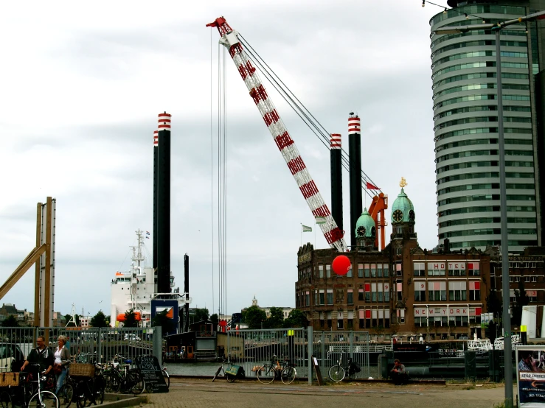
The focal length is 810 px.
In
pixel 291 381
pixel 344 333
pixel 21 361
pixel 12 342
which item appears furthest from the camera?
pixel 344 333

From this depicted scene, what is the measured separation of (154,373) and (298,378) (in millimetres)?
10024

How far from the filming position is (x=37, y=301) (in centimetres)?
3347

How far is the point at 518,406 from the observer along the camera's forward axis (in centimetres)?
2331

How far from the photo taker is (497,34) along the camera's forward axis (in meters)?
26.5

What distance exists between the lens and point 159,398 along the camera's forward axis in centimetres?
2775

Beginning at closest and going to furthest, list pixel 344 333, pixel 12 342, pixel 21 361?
pixel 21 361, pixel 12 342, pixel 344 333

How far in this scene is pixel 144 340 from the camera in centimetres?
3309

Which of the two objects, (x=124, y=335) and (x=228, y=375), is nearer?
(x=124, y=335)

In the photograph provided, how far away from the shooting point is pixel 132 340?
33.1 meters

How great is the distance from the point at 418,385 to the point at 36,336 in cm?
1763

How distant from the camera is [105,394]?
1091 inches

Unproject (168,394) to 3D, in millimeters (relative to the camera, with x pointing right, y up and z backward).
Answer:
(-3858, -7073, -29938)

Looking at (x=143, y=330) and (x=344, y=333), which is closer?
(x=143, y=330)

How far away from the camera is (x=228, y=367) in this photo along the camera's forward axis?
1553 inches

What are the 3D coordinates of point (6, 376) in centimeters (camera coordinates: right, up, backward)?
(-717, -466, -2173)

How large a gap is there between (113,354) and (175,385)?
5108mm

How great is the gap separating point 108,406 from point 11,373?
2.95 metres

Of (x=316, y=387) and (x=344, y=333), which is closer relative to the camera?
(x=316, y=387)

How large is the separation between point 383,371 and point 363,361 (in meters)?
1.71

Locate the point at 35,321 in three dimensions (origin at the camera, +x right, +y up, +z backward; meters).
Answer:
(-9.87, -4.91, -33.66)

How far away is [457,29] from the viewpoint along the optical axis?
83.6ft

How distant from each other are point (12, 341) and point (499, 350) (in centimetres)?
3030
